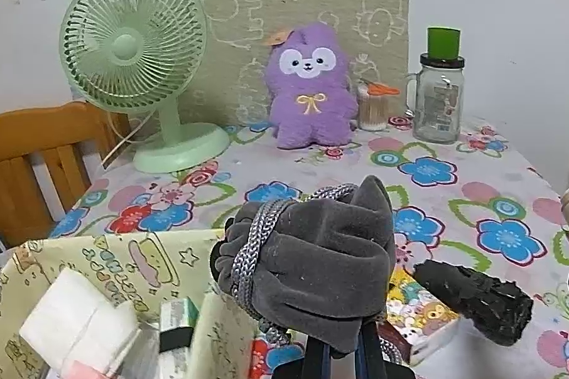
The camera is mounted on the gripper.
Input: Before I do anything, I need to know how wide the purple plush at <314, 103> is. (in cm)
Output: Around 12.6 cm, I'd say.
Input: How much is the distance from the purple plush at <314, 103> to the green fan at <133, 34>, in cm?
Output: Somewhere around 29.0 cm.
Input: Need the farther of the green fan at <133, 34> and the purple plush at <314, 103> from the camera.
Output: Looks like the purple plush.
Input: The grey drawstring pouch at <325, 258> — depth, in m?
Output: Roughly 0.109 m.
